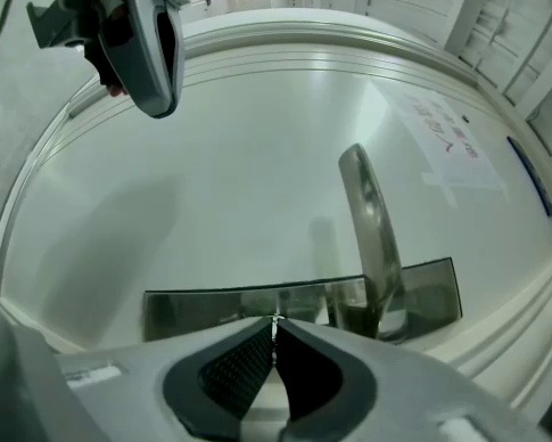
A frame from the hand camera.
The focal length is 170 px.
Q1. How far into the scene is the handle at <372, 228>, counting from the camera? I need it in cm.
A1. That's 9.7 centimeters.

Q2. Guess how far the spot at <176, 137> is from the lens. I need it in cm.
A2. Estimated at 24.1 centimeters.

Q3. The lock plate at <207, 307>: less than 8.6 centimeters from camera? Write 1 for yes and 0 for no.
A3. 0

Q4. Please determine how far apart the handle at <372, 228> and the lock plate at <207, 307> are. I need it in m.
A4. Roughly 0.142 meters in a straight line.

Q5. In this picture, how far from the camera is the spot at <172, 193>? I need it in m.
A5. About 0.194 meters from the camera.

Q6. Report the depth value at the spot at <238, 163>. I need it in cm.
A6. It's 20.6 centimeters away.

